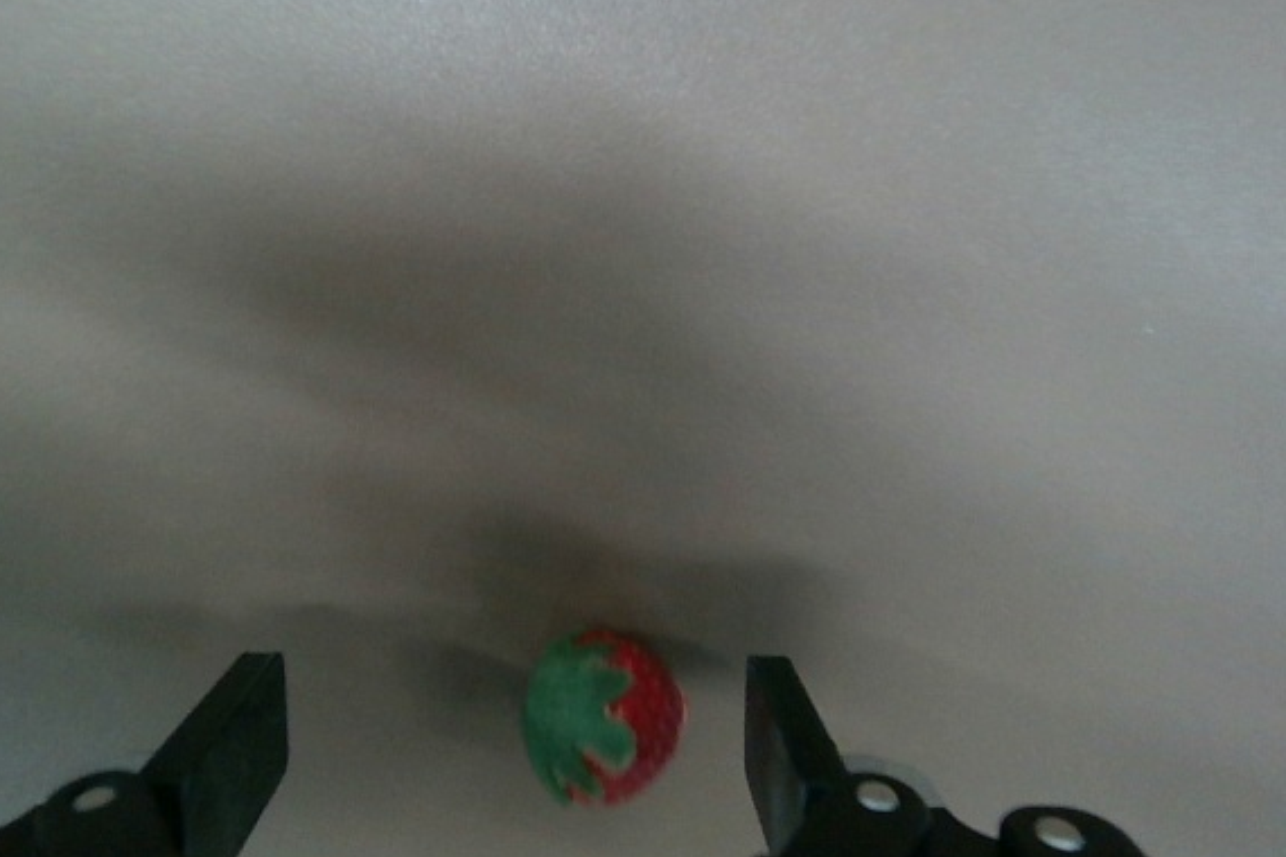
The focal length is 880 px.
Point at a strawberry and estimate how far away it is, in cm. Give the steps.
Position in the image: (601, 704)
Endpoints: (604, 630), (604, 801)
Span in pixels = 801 − 630 = 171 px
Physical span ≈ 2.9 cm
Depth = focal length × physical span ÷ span in pixels = 880 × 2.9 ÷ 171 = 14.9 cm
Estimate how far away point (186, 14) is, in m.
0.128
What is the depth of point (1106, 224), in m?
0.156
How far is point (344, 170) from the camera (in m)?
0.137
